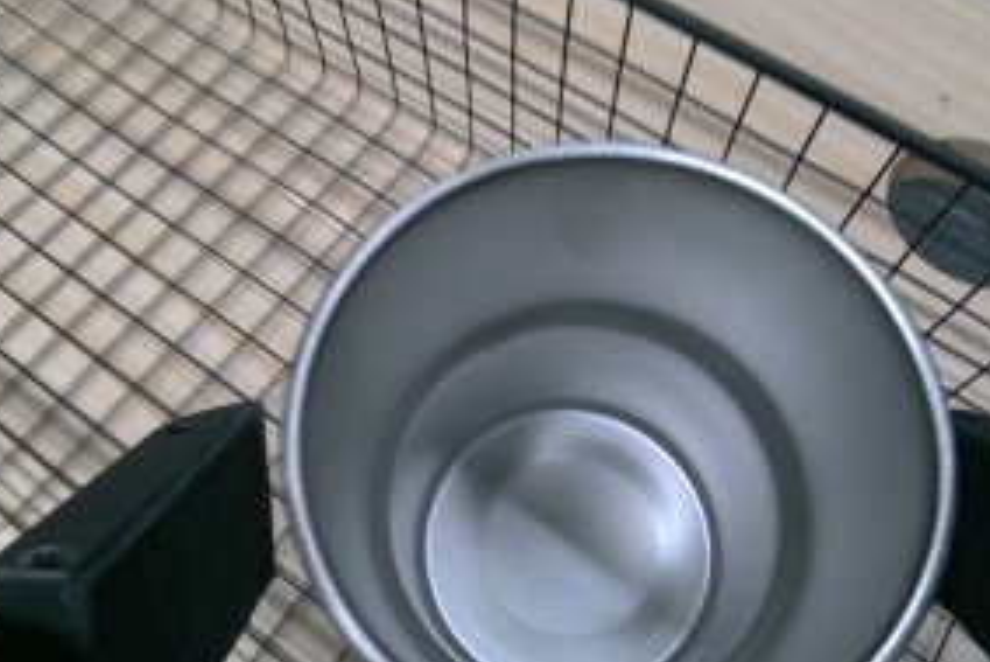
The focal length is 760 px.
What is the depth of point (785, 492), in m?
0.13
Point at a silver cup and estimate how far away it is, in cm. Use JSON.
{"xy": [627, 302], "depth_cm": 13.3}
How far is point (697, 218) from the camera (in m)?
0.11
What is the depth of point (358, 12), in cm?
21.7
